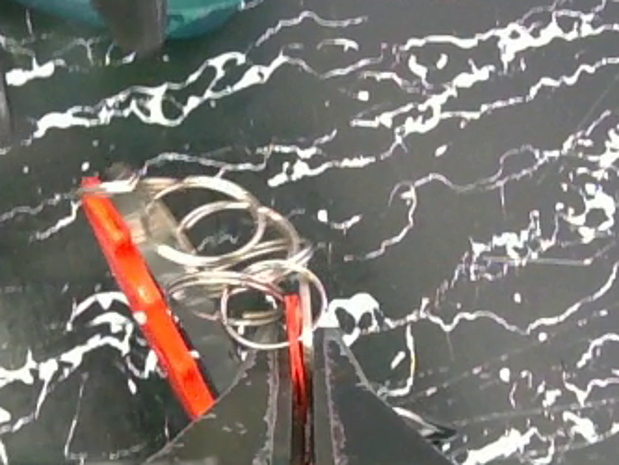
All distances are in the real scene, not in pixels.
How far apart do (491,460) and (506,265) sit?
0.12 m

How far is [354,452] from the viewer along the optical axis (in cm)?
8.3

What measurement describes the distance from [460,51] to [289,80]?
12.8 centimetres

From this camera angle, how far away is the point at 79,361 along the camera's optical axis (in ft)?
1.15

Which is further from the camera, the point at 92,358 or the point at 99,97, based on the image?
the point at 99,97

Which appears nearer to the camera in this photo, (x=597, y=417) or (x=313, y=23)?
(x=597, y=417)

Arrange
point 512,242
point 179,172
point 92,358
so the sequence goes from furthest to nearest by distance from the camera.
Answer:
point 512,242 → point 179,172 → point 92,358

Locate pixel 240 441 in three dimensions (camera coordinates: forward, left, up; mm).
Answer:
(86, 8, -25)

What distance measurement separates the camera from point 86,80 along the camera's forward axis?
0.41 metres

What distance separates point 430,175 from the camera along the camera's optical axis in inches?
17.69

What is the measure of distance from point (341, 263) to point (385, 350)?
54mm

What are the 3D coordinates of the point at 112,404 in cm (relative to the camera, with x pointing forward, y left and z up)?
(34.7, 9.4, -8.2)

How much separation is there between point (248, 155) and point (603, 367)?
0.24 meters

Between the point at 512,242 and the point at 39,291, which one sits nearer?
the point at 39,291

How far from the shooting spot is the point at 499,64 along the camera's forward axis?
50.1 cm

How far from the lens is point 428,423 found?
386mm

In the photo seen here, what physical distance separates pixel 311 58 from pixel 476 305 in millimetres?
183

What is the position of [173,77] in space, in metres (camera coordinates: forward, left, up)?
(0.426, 0.079, 0.090)

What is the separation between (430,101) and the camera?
1.549ft

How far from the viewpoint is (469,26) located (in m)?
0.51

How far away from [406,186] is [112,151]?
0.17 meters

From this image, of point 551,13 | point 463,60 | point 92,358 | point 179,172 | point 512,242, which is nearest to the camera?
point 92,358

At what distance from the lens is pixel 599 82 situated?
522mm
